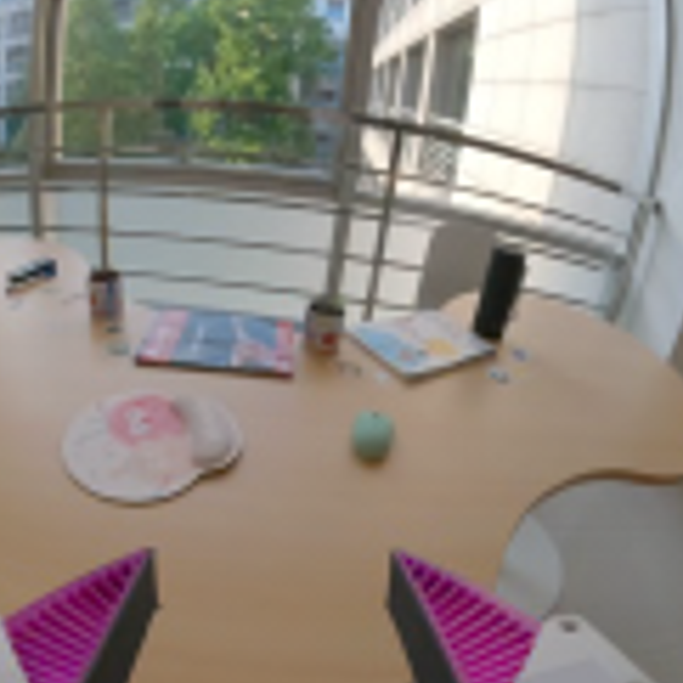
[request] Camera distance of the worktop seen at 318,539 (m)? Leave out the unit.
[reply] 0.548
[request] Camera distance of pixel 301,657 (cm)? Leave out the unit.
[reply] 40.7
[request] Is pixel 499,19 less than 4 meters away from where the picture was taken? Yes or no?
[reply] yes
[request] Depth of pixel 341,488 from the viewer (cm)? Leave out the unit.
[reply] 62.9
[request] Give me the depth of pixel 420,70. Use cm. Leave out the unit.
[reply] 220.5
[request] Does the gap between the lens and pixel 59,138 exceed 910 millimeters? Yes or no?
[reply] yes
